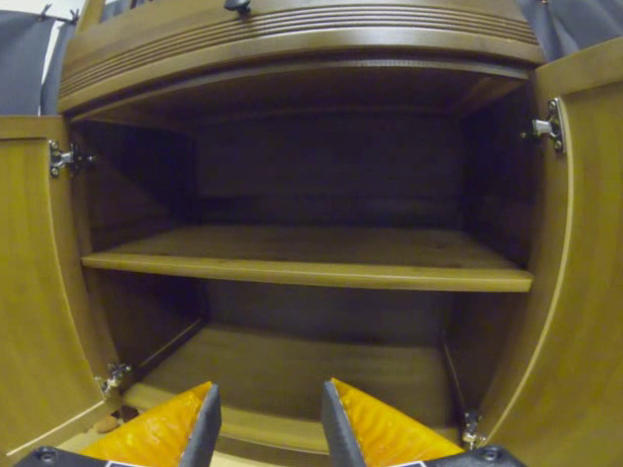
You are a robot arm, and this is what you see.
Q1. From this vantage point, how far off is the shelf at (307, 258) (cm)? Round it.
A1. The shelf at (307, 258) sits about 35 centimeters away.

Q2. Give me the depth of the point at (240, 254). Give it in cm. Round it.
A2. Somewhere near 36 centimeters.

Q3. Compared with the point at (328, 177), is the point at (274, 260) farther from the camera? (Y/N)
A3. N

